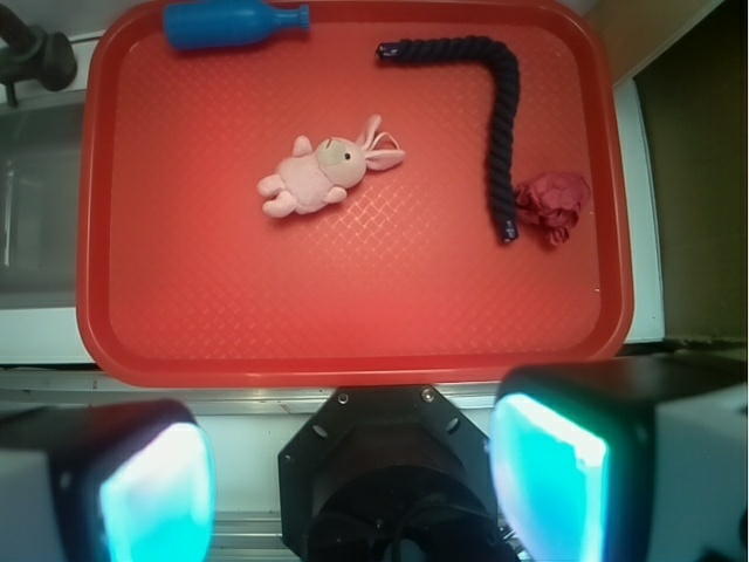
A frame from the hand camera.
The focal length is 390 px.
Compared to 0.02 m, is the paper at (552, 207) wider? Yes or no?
yes
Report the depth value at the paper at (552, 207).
26.0 cm
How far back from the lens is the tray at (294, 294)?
29.0 cm
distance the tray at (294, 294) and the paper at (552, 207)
19.3 cm
